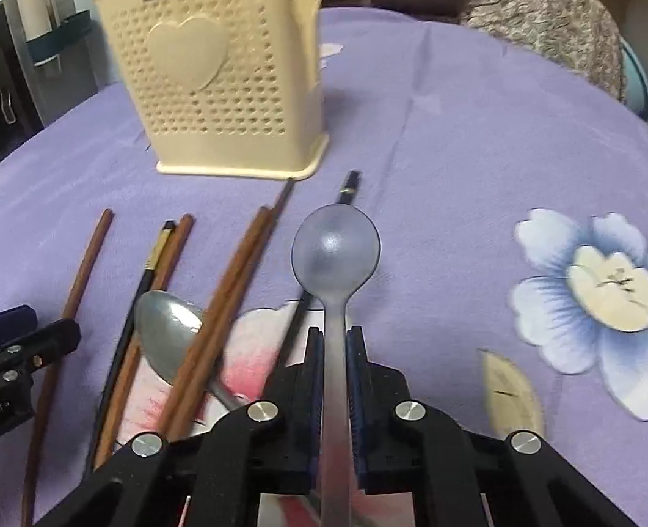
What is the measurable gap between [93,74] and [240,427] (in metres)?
1.145

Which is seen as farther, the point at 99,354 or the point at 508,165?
the point at 508,165

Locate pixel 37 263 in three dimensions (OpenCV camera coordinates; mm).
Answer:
(-214, 3, 221)

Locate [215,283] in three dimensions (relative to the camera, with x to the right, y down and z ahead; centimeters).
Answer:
(-5.9, 1.1, 19.8)

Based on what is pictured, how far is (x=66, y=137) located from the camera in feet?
1.154

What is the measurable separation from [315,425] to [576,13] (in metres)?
0.853

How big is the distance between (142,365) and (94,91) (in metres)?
1.050

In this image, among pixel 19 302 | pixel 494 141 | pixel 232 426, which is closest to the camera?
pixel 232 426

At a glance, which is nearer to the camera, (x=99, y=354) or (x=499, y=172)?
(x=99, y=354)

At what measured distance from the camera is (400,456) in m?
0.071

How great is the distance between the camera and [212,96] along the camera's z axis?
0.213 metres

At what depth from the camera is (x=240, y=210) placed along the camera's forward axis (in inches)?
9.26

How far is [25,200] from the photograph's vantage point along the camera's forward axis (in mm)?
279

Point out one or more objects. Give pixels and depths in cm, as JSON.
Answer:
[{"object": "grey spoon", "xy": [336, 252], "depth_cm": 16.0}]

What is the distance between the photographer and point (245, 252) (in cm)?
19.8

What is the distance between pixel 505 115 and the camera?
11.40 inches

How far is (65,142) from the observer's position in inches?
13.53

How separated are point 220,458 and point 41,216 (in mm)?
307
